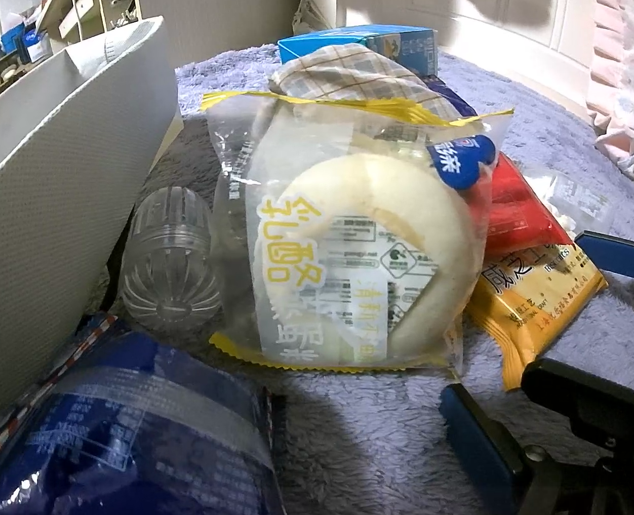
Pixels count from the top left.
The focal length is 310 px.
Checking: how far is the surface at (419, 510) from my camera right now? Answer: 7.0 cm.
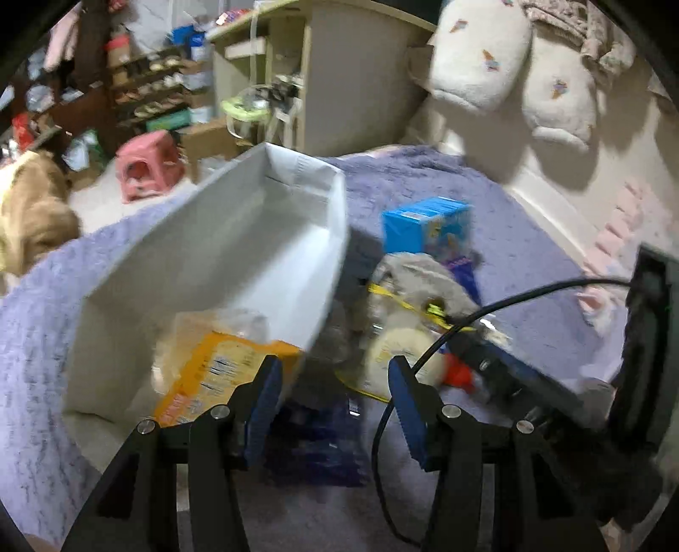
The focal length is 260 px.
Checking: how far is the surface at (334, 356) from my camera right now? Answer: 22.9 cm.
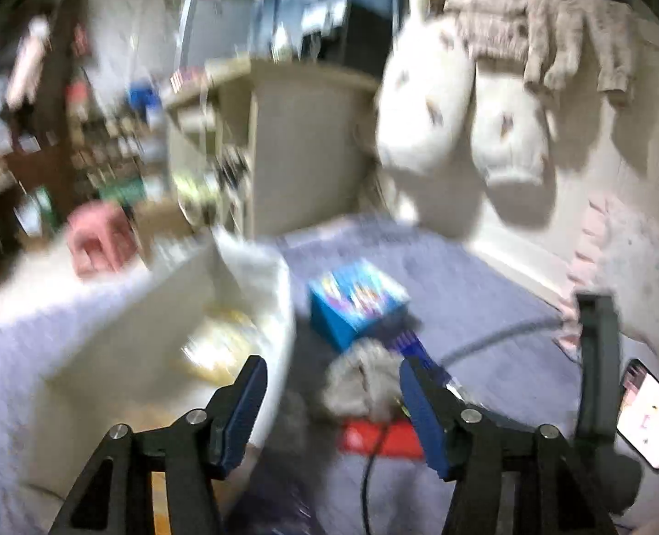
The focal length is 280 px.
Checking: how far is the surface at (480, 130) from my camera right now? Answer: 43.5 cm.
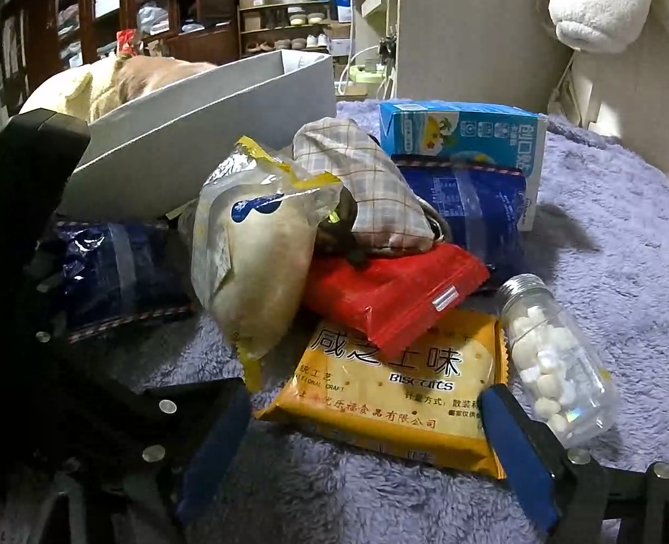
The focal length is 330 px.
Checking: how far is the surface at (595, 533) from my camera right now? Answer: 3.3 cm.
